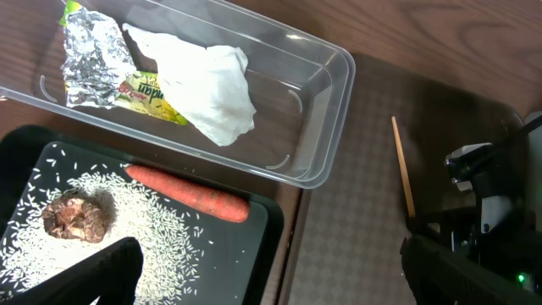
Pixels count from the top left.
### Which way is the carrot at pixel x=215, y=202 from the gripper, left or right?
left

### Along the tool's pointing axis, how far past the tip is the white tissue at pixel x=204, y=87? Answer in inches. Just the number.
9

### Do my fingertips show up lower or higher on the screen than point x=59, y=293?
Higher.

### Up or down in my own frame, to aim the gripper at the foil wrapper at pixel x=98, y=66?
up

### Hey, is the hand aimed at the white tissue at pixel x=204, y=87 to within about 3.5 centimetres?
No.

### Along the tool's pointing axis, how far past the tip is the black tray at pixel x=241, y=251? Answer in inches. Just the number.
6

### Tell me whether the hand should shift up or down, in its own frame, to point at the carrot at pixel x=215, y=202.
down

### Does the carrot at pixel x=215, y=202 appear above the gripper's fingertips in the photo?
Yes.

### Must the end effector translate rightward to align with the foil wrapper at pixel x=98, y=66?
No.

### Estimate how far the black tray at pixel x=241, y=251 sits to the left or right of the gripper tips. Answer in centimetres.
left 3

